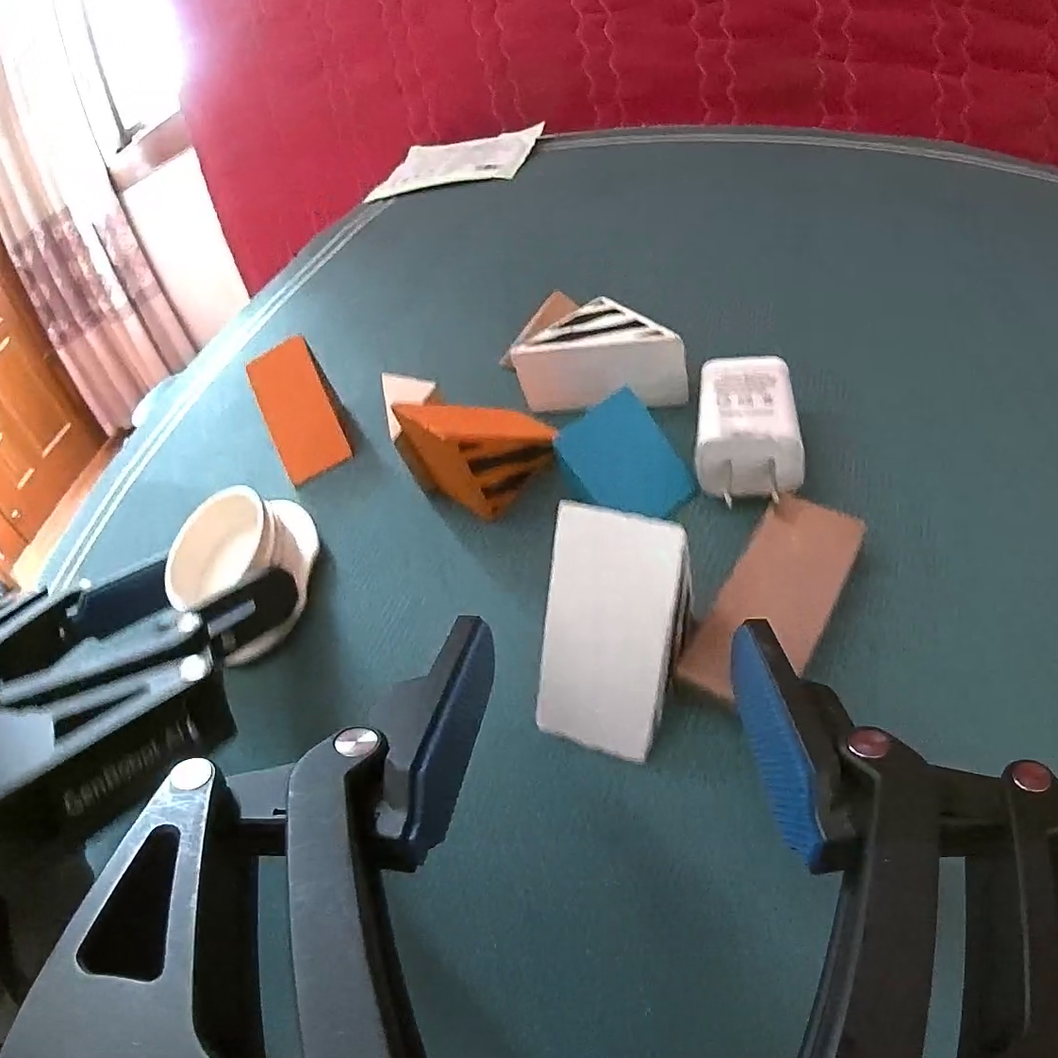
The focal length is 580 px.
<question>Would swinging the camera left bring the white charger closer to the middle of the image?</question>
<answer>No.</answer>
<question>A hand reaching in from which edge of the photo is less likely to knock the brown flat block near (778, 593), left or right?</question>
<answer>Left.</answer>
